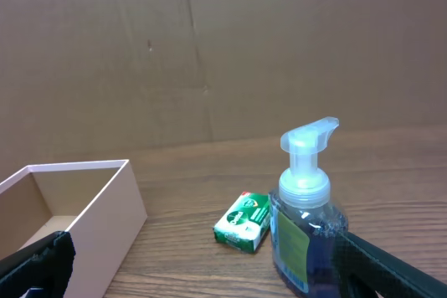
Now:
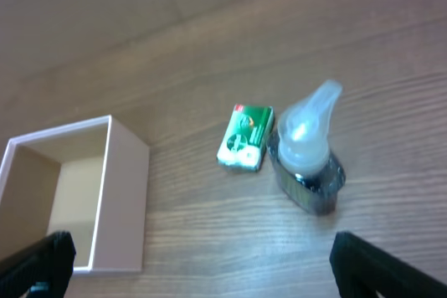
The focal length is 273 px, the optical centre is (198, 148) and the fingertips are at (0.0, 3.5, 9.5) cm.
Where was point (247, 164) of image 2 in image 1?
[244, 237]
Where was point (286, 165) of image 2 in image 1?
[287, 197]
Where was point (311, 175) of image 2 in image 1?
[313, 211]
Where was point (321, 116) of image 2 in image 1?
[319, 137]
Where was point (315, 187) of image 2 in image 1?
[316, 224]
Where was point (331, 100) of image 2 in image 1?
[329, 127]
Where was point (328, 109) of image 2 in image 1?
[326, 132]
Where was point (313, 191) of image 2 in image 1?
[314, 227]
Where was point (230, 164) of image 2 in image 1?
[226, 234]
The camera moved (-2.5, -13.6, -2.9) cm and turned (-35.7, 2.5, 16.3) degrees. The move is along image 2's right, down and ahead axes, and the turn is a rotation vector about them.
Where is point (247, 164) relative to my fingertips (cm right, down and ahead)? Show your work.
Match in image 1: (244, 237)
Lens distortion: small
With the camera's turn undone = (244, 237) rotated by (35.7, -2.5, -16.3) degrees = (230, 48)
Shift in y = 48 - 164 = -116 px
Pixels from centre = 48 - 148 = -100 px
Depth = (focal length × move down - pixels from centre × move ahead) / shift = (273 × (-13.6) - (-100) × (-2.9)) / (-116) = (-3712.8 - 290) / (-116) = -4002.8 / (-116) = 34.5 cm
Right of the camera = (x - centre x) × depth / focal length = (247 - 198) × 34.5 / 273 = 6.2 cm
Down from the camera = (y - centre y) × depth / focal length = (164 - 148) × 34.5 / 273 = 2.0 cm
From the fingertips = (right, down, depth) - fingertips = (6.2, 2.0, 34.5) - (0.0, 3.5, 9.5) = (6.2, -1.5, 25.0) cm
Between the fingers? no
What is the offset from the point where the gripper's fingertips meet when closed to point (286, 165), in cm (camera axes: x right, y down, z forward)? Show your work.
Match in image 1: (287, 197)
Lens distortion: small
With the camera's turn undone = (287, 197) rotated by (35.7, -2.5, -16.3) degrees = (268, -9)
Shift in y = -9 - 165 = -174 px
Pixels from centre = -9 - 148 = -157 px
Depth = (focal length × move down - pixels from centre × move ahead) / shift = (273 × (-13.6) - (-157) × (-2.9)) / (-174) = (-3712.8 - 455.3) / (-174) = -4168.1 / (-174) = 24.0 cm
Right of the camera = (x - centre x) × depth / focal length = (286 - 198) × 24.0 / 273 = 7.7 cm
Down from the camera = (y - centre y) × depth / focal length = (165 - 148) × 24.0 / 273 = 1.5 cm
From the fingertips = (right, down, depth) - fingertips = (7.7, 1.5, 24.0) - (0.0, 3.5, 9.5) = (7.7, -2.0, 14.5) cm
Between the fingers? no
